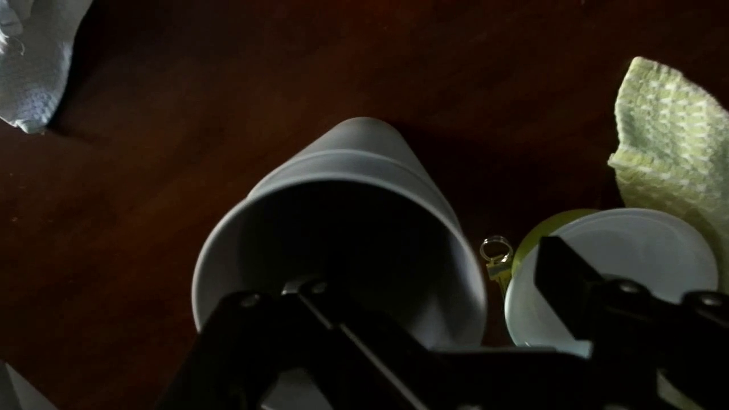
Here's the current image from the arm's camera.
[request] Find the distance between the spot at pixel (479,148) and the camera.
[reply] about 12.0 inches
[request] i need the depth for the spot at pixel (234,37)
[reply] about 11.3 inches
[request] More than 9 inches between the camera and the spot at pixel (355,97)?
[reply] yep
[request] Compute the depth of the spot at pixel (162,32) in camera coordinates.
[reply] about 11.3 inches
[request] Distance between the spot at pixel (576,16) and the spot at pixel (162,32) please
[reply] about 10.9 inches
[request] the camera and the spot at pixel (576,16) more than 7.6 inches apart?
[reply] yep
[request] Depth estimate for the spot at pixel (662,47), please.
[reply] about 11.0 inches
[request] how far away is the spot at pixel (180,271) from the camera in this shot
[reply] about 13.7 inches
